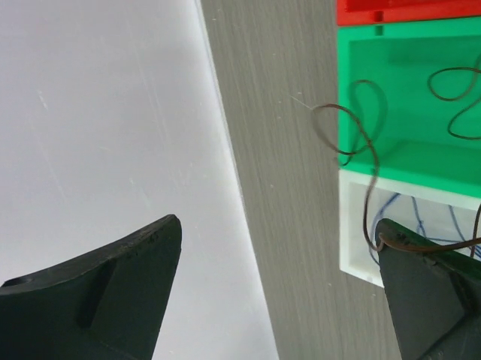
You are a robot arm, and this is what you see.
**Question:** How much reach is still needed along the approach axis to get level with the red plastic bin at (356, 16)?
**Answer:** 16.6 centimeters

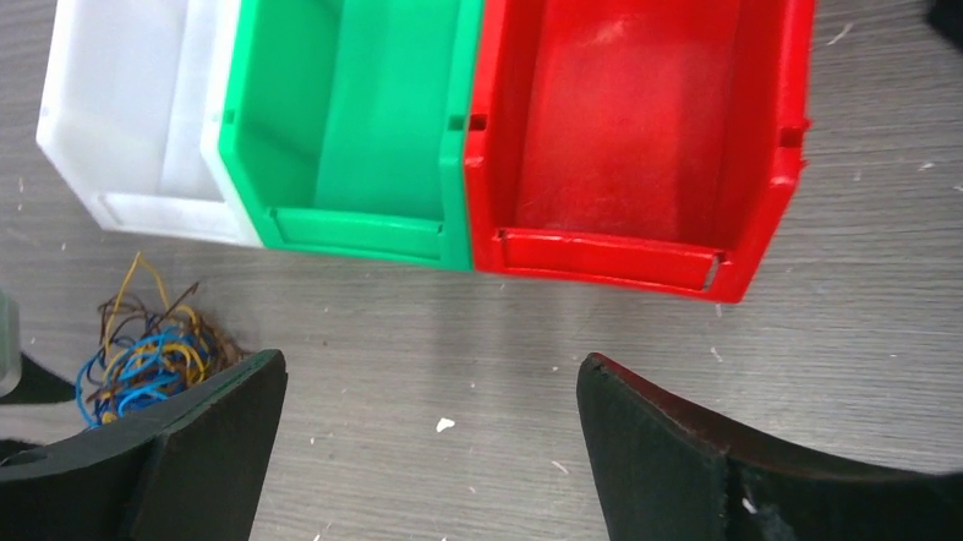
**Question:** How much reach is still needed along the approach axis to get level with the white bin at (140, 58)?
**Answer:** 24.6 centimeters

